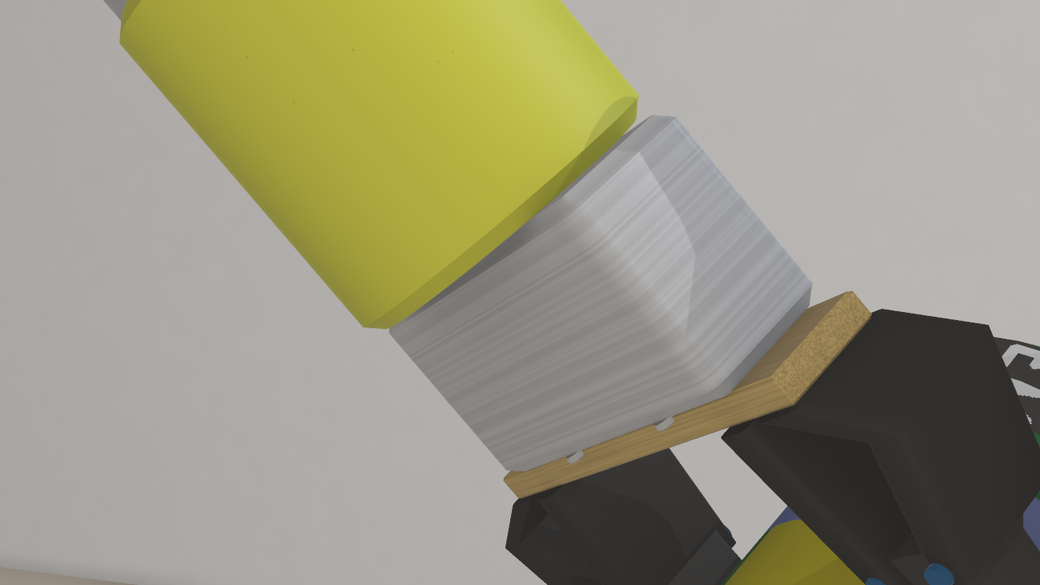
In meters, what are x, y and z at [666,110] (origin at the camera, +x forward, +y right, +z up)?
(2.991, 0.266, 0.331)

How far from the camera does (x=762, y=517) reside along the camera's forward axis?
3.022 m

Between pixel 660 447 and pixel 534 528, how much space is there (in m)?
0.071

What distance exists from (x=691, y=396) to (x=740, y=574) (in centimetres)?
5.4

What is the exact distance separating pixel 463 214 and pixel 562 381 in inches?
1.64

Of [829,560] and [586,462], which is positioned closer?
[829,560]

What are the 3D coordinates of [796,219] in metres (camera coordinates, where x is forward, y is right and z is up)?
(2.932, 0.492, 0.129)

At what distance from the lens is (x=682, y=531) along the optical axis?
13.56 inches

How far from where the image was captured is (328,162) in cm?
27.4

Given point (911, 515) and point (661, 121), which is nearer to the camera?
point (911, 515)

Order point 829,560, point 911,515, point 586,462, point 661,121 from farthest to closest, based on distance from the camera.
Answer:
point 586,462 > point 829,560 > point 661,121 > point 911,515

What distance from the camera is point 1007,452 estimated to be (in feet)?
0.853

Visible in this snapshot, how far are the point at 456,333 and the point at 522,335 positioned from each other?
0.068 feet

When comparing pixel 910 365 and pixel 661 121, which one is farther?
pixel 661 121

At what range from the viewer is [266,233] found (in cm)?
331.6

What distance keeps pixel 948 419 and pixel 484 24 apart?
98 mm

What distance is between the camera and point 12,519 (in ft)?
11.913

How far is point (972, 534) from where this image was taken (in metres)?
0.255

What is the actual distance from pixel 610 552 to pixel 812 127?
263.7 centimetres

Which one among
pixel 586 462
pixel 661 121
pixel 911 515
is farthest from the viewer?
pixel 586 462

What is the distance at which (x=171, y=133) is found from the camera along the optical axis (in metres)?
3.366

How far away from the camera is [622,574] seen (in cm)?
33.5

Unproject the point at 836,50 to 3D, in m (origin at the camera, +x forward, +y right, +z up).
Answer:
(2.870, 0.551, 0.421)
